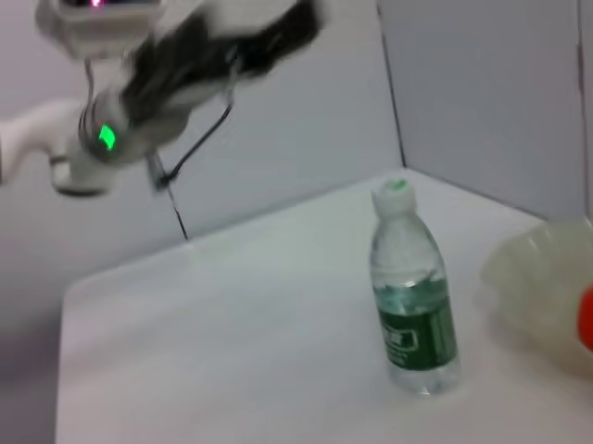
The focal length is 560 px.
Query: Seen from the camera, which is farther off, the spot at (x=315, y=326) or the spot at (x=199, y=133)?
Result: spot at (x=199, y=133)
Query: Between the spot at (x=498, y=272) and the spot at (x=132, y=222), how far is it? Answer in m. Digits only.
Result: 0.571
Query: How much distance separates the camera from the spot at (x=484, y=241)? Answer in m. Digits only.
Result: 0.685
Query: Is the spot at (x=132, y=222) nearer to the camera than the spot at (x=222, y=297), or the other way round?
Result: spot at (x=222, y=297)
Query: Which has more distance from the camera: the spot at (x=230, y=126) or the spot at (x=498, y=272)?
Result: spot at (x=230, y=126)
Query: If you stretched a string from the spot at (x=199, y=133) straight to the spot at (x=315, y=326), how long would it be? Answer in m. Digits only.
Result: 0.402
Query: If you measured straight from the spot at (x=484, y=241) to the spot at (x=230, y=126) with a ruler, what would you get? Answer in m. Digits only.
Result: 0.417
